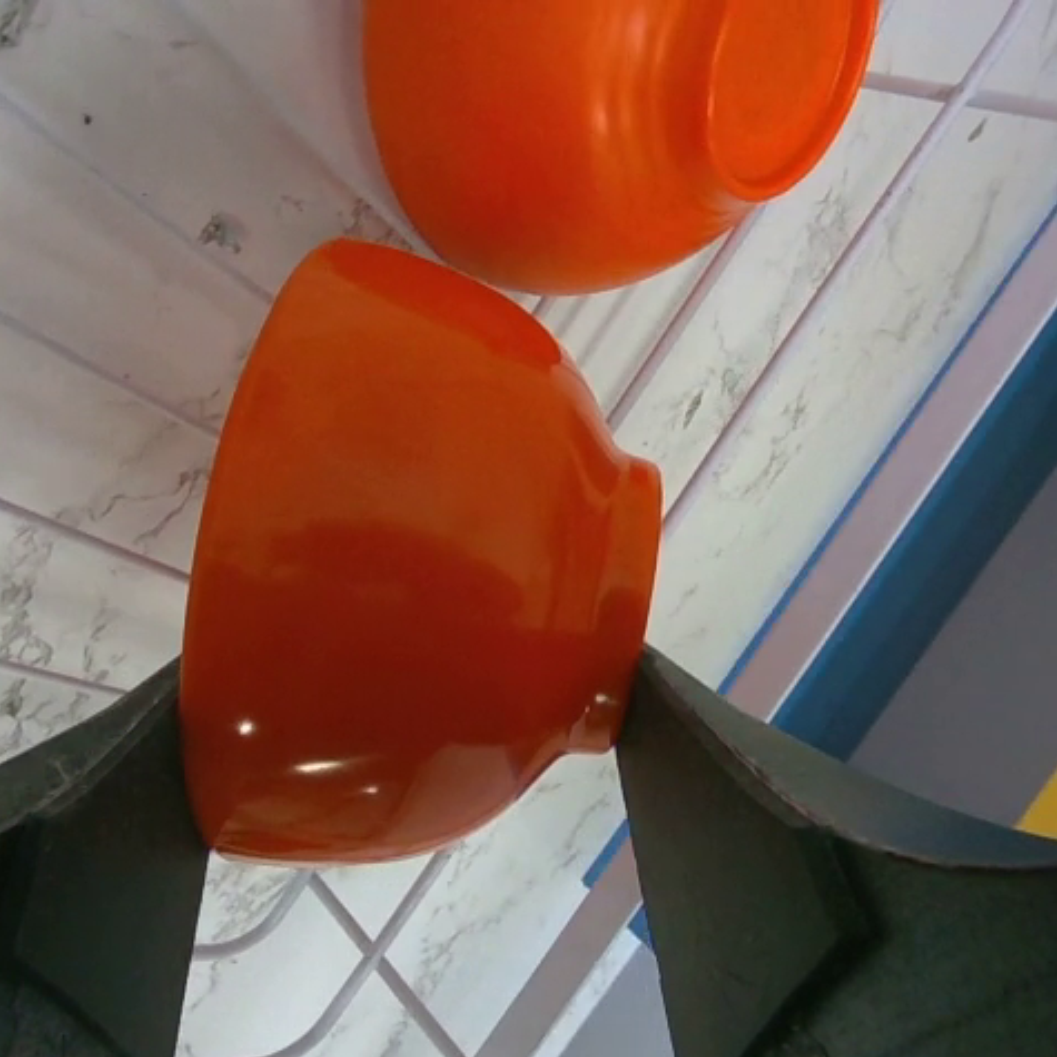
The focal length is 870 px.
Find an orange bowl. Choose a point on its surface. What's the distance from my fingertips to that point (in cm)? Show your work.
Where the fingertips would meet: pixel (418, 658), depth: about 14.9 cm
Orange bowl: pixel (421, 595), depth: about 11.3 cm
Forward = object depth - fingertip depth = 11.3 - 14.9 = -3.6 cm
Right of the fingertips: about 0.1 cm
Down from the fingertips: about -1.3 cm
Total distance = sqrt(forward^2 + right^2 + down^2) = sqrt((-3.6)^2 + 0.1^2 + (-1.3)^2) = 3.8 cm
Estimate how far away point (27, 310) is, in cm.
17.0
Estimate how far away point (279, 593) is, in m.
0.110
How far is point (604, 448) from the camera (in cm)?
13.7
